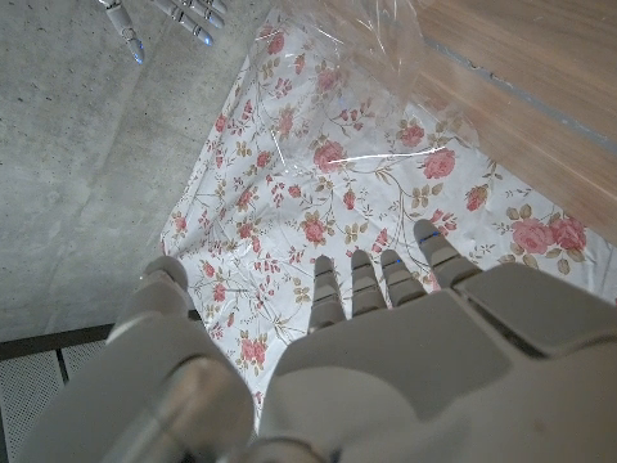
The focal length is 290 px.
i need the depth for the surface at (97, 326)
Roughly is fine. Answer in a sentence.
Its depth is about 1.53 meters.

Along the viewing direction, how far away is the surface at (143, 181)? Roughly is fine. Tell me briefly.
Roughly 1.15 meters.

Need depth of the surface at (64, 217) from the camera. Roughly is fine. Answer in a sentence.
That's 1.06 meters.

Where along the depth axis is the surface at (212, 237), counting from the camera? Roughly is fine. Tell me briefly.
About 0.99 meters.

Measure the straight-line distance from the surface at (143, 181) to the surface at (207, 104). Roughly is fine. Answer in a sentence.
The distance is about 0.38 meters.

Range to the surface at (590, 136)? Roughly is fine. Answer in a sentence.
I'd say 0.25 meters.

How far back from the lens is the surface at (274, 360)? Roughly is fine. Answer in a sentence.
That's 0.79 meters.

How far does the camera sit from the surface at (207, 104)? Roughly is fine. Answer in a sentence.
I'd say 1.09 meters.

